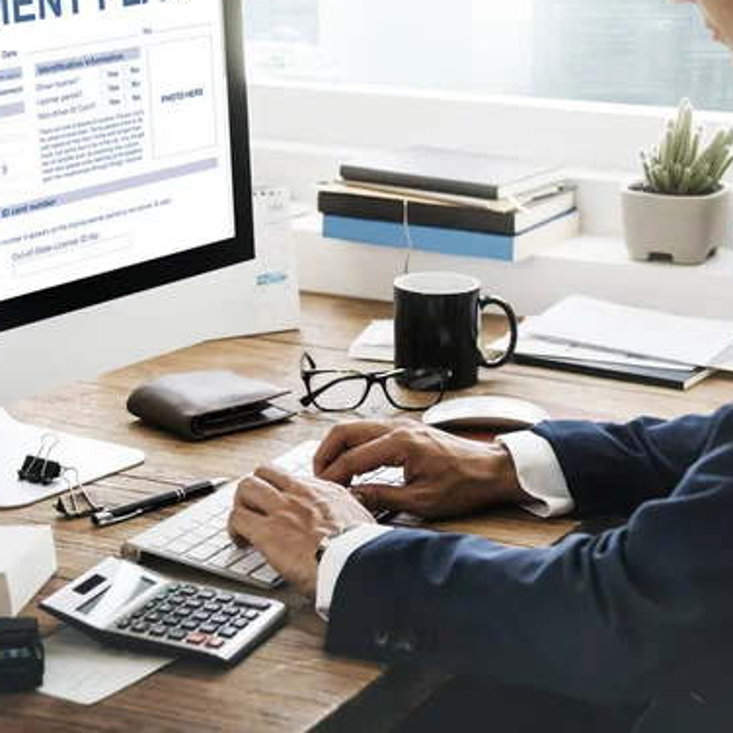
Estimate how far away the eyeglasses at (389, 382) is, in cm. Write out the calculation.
Edge pixels: (299, 372), (445, 394)
Real size across the line of sight ≈ 16.4 cm
Apparent size = √((445 − 299)² + (394 − 372)²) = 148 px
Focal length ≈ 1720 px
Depth = focal length × real size ÷ apparent size = 1720 × 16.4 ÷ 148 = 190.6 cm
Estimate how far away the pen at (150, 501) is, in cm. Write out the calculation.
Edge pixels: (90, 521), (227, 481)
Real size across the line of sight ≈ 13.0 cm
Apparent size = √((227 − 90)² + (521 − 481)²) = 143 px
Depth = focal length × real size ÷ apparent size = 1720 × 13.0 ÷ 143 = 156.4 cm
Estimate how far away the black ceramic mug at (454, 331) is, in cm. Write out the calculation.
Edge pixels: (393, 331), (517, 331)
Real size across the line of sight ≈ 13.9 cm
Apparent size = 517 − 393 = 124 px
Depth = focal length × real size ÷ apparent size = 1720 × 13.9 ÷ 124 = 192.8 cm
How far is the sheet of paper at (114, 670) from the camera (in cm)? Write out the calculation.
Edge pixels: (47, 636), (159, 670)
Real size across the line of sight ≈ 8.6 cm
Apparent size = √((159 − 47)² + (670 − 636)²) = 117 px
Depth = focal length × real size ÷ apparent size = 1720 × 8.6 ÷ 117 = 126.4 cm
